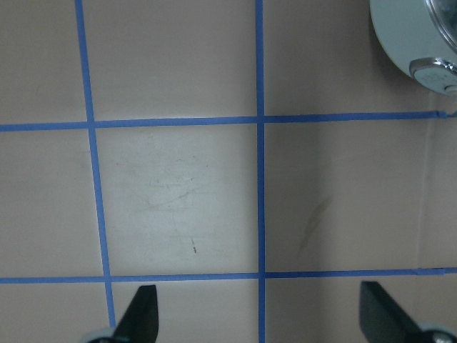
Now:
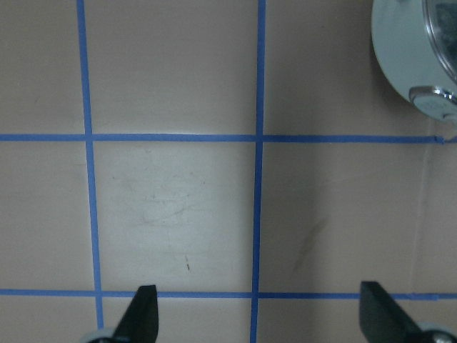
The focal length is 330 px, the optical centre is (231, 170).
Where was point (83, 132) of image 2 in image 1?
[85, 120]
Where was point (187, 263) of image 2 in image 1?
[193, 246]
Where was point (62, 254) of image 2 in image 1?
[70, 241]
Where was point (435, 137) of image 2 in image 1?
[437, 112]
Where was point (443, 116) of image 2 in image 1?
[445, 88]
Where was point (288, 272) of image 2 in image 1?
[294, 252]
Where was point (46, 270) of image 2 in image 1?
[55, 258]
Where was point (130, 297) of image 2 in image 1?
[139, 281]
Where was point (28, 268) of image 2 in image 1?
[38, 256]
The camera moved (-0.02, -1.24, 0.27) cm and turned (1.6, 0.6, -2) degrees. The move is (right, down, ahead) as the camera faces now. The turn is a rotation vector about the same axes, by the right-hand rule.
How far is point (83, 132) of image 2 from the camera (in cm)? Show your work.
Same point in image 1: (85, 120)
Lens distortion: small
Corrected for the turn = (85, 120) rotated by (-1.6, -0.6, 2) degrees = (83, 124)
Disparity in y = 124 - 132 = -8 px, too small to triangulate
Estimated depth ~ 46.3 cm
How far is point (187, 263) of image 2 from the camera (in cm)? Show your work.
Same point in image 1: (193, 246)
Lens distortion: small
Corrected for the turn = (193, 246) rotated by (-1.6, -0.6, 2) degrees = (186, 254)
Disparity in y = 254 - 263 = -9 px, too small to triangulate
Estimated depth ~ 49.8 cm
